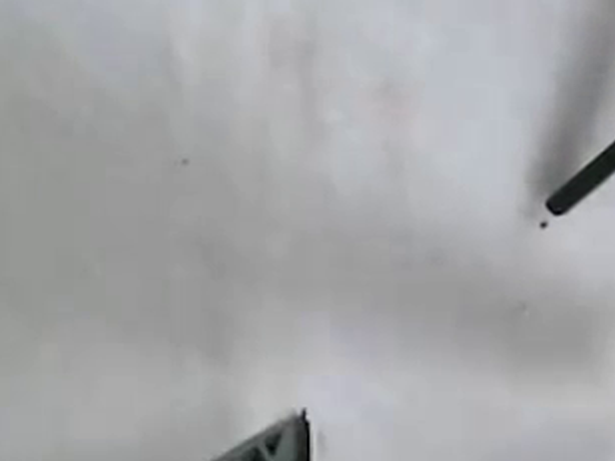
(1) Determine whether the spot at pixel (x=294, y=324) is positioned at a distance of less than 4 inches from the camera. Return a boolean.
Solution: false
(2) What distance separates the spot at pixel (x=608, y=446) from the camera? Use a full sentence.
Solution: The distance between the lens and the spot at pixel (x=608, y=446) is 5.4 inches.
(3) The spot at pixel (x=612, y=132) closer than 2.4 inches to the lens? Return a boolean.
Solution: false
(4) I'm wondering how far the spot at pixel (x=608, y=446) is from the spot at pixel (x=294, y=324). Use a full sentence.
Solution: The direct distance between the spot at pixel (x=294, y=324) and the spot at pixel (x=608, y=446) works out to 2.1 inches.
